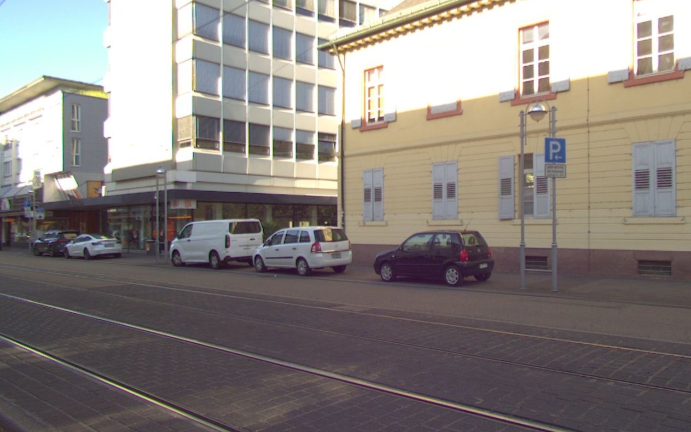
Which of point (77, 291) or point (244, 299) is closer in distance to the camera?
point (244, 299)

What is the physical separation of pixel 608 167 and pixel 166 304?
1214 cm

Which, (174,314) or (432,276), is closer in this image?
(174,314)

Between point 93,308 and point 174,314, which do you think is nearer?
point 174,314

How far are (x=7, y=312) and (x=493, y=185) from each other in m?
13.5

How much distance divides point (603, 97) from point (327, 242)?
379 inches

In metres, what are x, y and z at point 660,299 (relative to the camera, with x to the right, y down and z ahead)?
(6.63, 1.70, 10.94)

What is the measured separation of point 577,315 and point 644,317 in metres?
1.12

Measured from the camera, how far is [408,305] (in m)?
11.3

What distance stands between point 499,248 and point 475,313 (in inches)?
319

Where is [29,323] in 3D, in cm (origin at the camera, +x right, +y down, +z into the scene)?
(-497, 165, 913)

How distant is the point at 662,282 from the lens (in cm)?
1351

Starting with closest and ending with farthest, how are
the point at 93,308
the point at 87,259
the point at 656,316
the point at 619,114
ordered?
the point at 656,316 < the point at 93,308 < the point at 619,114 < the point at 87,259

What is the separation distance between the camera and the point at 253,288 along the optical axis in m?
15.7

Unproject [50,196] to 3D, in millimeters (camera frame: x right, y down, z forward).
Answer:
(-25660, -1636, 50341)

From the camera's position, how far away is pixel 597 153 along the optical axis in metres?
15.3

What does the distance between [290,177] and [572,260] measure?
23.7 metres

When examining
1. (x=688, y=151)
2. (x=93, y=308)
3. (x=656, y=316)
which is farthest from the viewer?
(x=688, y=151)

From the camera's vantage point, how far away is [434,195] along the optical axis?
19.6 meters

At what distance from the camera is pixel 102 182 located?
49.0m

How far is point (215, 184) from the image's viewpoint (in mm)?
33541

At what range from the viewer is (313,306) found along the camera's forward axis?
10415 millimetres

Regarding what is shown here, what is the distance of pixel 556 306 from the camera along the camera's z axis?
10498mm
